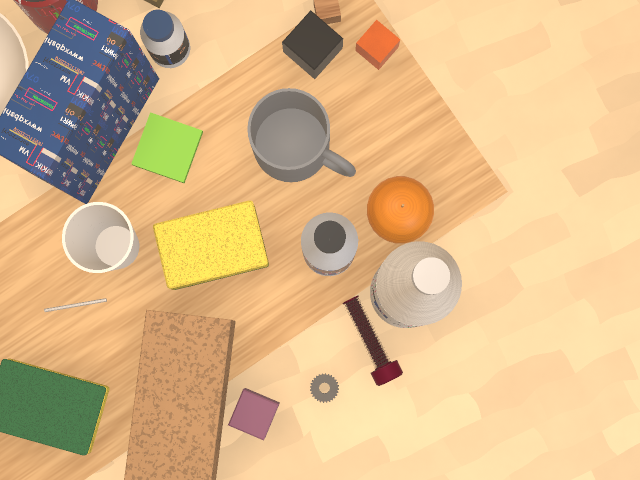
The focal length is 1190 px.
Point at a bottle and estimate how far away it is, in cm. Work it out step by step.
Position in the image: (165, 38)
Edge pixels: (146, 47), (183, 29)
Size in pixels = sqrt((183 - 146)^2 + (47 - 29)^2) = 41 px
Real size ≈ 4.2 cm
Distance = focal length * real size / size in pixels = 1190 * 4.2 / 41 = 121.9 cm
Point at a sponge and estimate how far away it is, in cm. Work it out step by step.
Position in the image: (50, 406)
Edge pixels: (36, 441), (56, 372)
Size in pixels = sqrt((56 - 36)^2 + (441 - 372)^2) = 72 px
Real size ≈ 7.3 cm
Distance = focal length * real size / size in pixels = 1190 * 7.3 / 72 = 120.7 cm
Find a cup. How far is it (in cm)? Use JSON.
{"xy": [99, 238], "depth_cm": 126.1}
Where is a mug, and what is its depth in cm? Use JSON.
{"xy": [293, 137], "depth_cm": 127.0}
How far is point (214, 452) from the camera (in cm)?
118.1
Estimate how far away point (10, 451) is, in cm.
124.5
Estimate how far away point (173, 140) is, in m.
1.264
